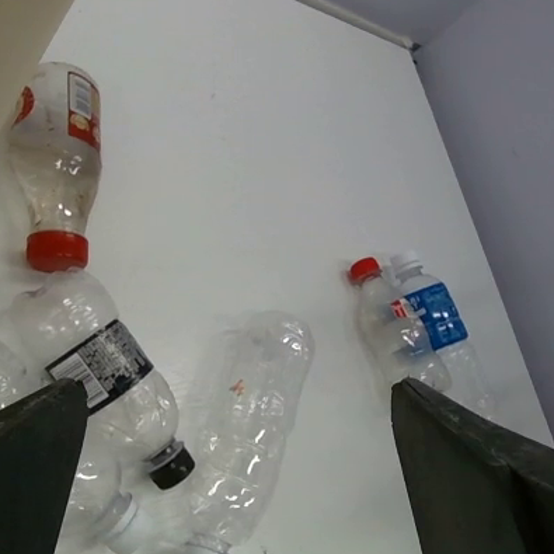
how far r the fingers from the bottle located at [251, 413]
about 11.6 inches

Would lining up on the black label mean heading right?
no

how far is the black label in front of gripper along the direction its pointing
about 4.4 inches

